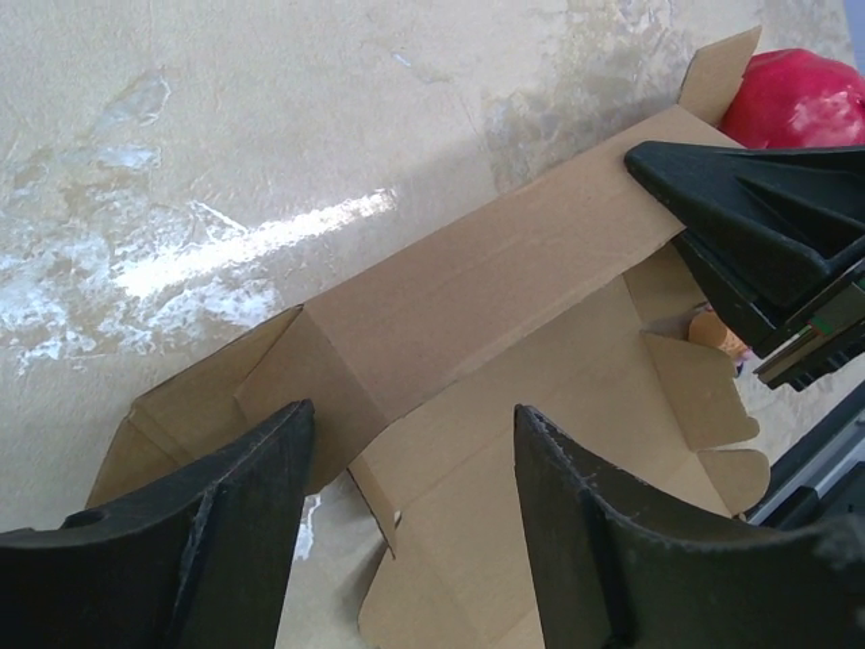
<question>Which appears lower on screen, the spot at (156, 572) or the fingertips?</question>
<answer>the spot at (156, 572)</answer>
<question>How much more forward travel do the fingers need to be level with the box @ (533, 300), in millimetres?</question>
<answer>35 mm</answer>
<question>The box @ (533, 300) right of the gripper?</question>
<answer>yep</answer>
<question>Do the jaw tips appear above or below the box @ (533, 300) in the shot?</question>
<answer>below</answer>
